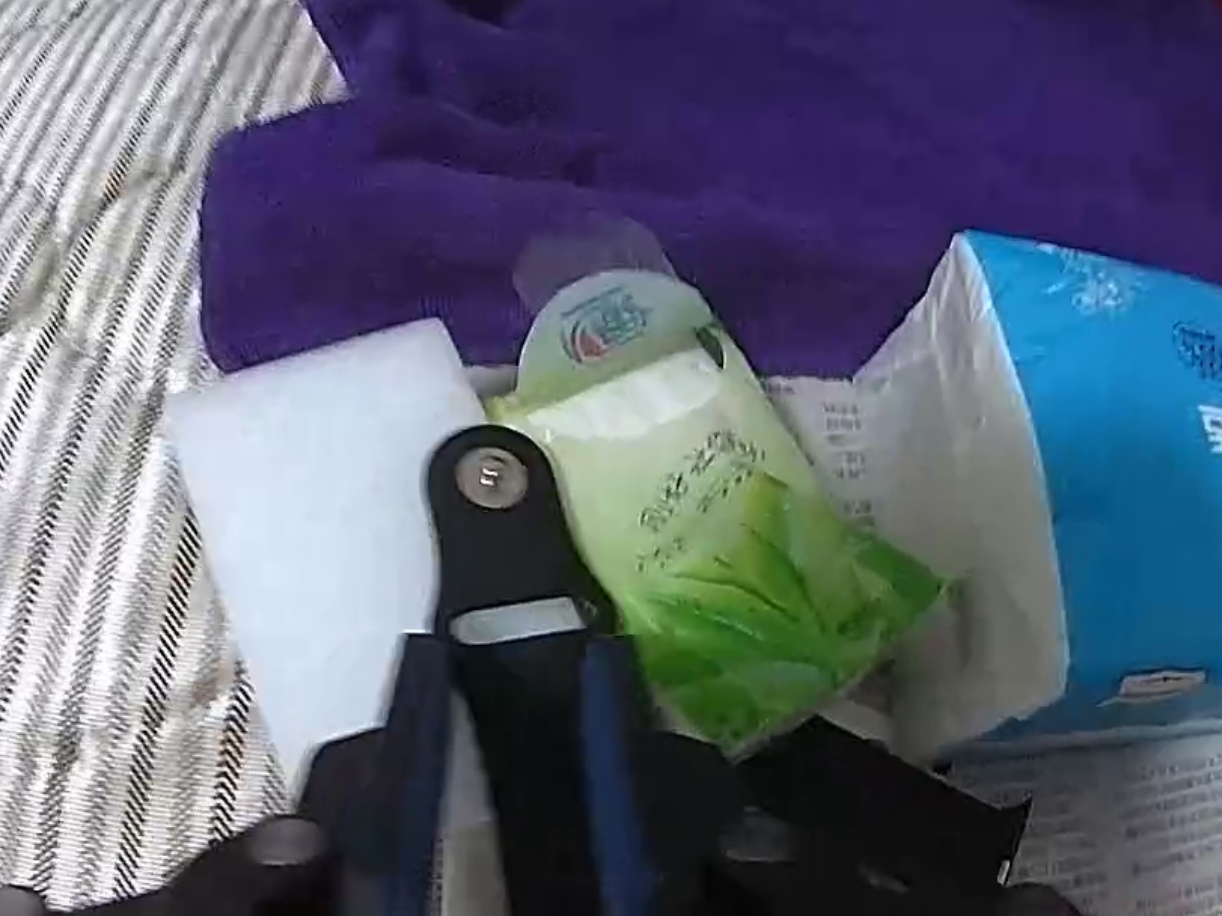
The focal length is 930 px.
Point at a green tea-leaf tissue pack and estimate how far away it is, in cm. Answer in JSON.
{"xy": [724, 544], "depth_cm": 14.3}
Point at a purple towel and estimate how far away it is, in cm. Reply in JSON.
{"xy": [755, 88], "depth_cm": 24.8}
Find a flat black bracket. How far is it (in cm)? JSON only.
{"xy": [507, 544], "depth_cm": 13.8}
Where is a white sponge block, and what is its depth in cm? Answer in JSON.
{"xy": [305, 497], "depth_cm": 14.3}
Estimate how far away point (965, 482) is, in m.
0.15
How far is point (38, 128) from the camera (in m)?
0.23
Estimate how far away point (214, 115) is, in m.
0.24
